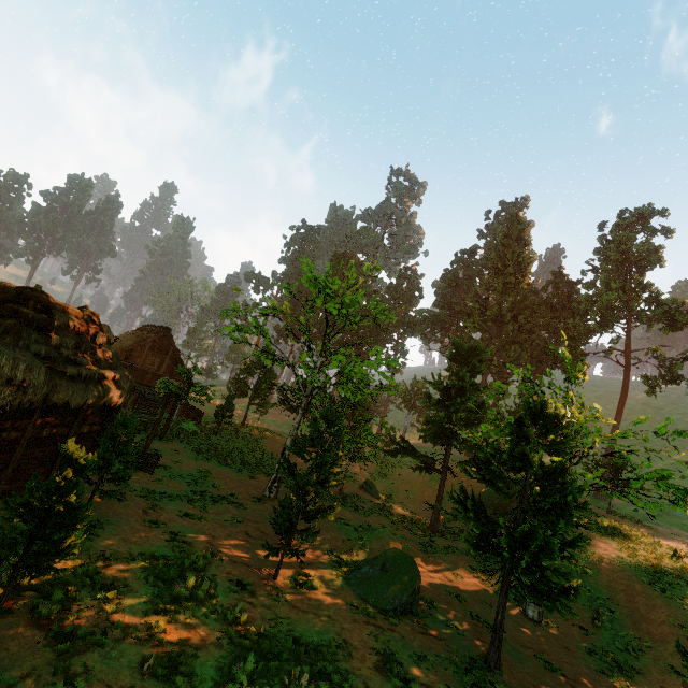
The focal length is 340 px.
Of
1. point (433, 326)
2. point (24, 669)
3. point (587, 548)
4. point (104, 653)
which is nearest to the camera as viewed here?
point (24, 669)

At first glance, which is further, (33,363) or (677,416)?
(677,416)

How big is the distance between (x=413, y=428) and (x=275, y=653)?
59553 mm

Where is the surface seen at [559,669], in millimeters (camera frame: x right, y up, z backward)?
(7411, -11181, -11828)

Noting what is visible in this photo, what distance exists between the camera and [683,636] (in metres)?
14.3

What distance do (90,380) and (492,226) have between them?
2457 inches

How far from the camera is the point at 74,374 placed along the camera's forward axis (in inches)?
470

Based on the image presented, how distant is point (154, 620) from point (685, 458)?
6446 cm

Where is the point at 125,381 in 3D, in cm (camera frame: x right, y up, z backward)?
(-929, -157, -1460)

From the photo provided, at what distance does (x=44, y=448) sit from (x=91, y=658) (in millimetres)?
8082

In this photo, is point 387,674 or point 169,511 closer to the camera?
point 387,674

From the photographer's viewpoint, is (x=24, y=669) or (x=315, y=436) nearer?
(x=24, y=669)

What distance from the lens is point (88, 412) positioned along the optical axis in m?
13.7

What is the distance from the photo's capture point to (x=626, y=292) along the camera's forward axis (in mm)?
33031

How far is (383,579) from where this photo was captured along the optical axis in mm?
13172

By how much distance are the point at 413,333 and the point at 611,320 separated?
25.5m

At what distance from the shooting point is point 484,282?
5125 centimetres

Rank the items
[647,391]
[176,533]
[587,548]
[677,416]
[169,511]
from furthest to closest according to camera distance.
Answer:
[677,416]
[647,391]
[587,548]
[169,511]
[176,533]

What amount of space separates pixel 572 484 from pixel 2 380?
16790 millimetres

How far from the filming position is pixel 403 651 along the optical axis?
33.6ft

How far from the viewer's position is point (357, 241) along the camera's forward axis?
69375 millimetres

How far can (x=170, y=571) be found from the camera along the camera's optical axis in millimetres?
10289

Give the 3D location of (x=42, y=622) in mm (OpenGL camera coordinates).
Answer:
(-6328, -5854, -7219)
